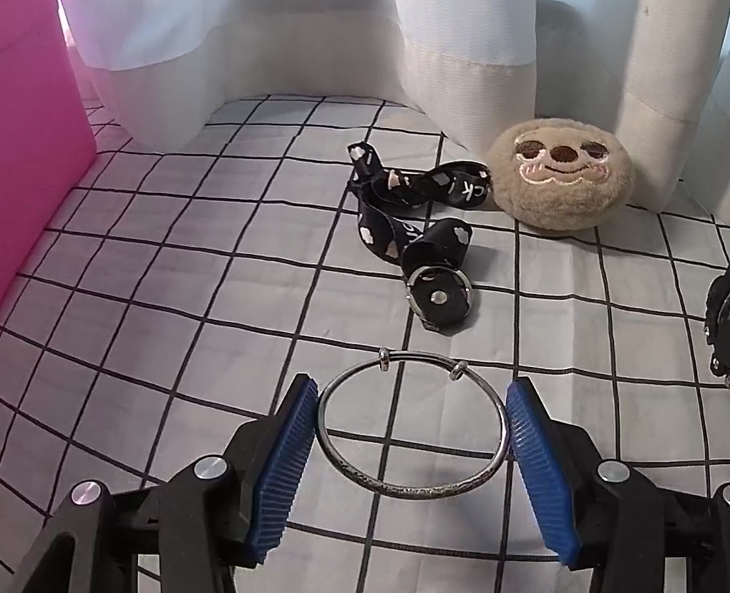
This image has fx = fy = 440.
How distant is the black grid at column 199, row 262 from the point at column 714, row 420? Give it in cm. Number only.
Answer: 27.0
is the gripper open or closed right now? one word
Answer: Open
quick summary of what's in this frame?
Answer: A gripper with blue ridged pads is around a silver bangle on a checked cloth, with a black patterned strap and a tan plush face behind it.
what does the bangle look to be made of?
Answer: It looks like silver-coloured metal.
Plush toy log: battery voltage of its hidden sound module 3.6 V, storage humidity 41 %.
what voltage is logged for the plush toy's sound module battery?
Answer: The logged battery voltage is 3.6 V.
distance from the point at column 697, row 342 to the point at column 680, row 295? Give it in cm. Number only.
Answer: 3.0
